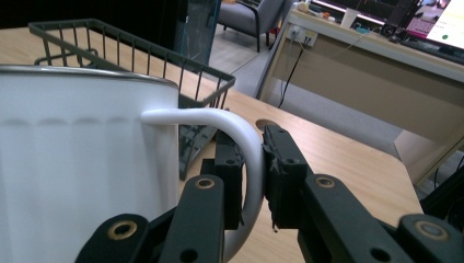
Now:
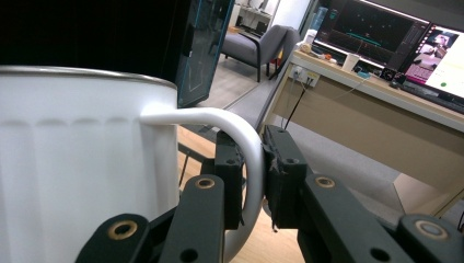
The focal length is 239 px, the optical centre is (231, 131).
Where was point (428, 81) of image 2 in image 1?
[429, 35]
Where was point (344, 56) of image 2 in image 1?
[342, 14]
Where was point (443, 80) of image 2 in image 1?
[445, 32]
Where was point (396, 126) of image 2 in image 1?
[395, 81]
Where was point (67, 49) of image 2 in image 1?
[64, 20]
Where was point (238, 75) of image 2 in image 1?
[237, 45]
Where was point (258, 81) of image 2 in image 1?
[258, 51]
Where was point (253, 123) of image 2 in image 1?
[253, 91]
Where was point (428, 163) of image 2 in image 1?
[426, 117]
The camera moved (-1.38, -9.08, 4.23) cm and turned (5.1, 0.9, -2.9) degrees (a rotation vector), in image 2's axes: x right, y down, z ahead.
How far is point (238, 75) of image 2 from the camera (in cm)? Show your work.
In image 1: (237, 45)
Lens distortion: small
Corrected for the turn = (237, 45) rotated by (-5.1, -0.9, 2.9) degrees = (237, 69)
Parallax in y = 69 - 75 = -6 px, too small to triangulate
Estimated depth: about 334.7 cm
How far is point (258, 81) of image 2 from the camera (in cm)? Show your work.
In image 1: (258, 51)
Lens distortion: small
Corrected for the turn = (258, 51) rotated by (-5.1, -0.9, 2.9) degrees = (257, 75)
Parallax in y = 75 - 81 = -6 px, too small to triangulate
Estimated depth: about 333.3 cm
